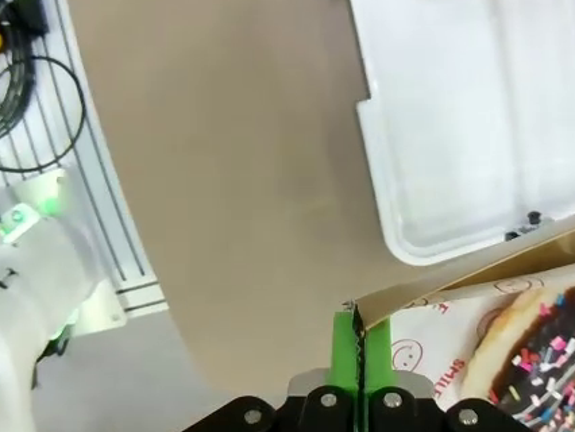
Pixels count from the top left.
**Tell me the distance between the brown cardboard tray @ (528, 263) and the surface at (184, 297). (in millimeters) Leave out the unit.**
414

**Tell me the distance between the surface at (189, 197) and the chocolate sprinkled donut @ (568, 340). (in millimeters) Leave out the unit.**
387

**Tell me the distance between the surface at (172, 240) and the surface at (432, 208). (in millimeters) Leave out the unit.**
269

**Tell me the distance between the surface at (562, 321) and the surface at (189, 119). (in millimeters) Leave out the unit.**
378

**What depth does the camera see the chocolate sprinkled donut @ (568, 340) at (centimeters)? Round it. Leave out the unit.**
15

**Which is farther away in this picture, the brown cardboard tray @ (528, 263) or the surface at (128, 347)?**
surface at (128, 347)

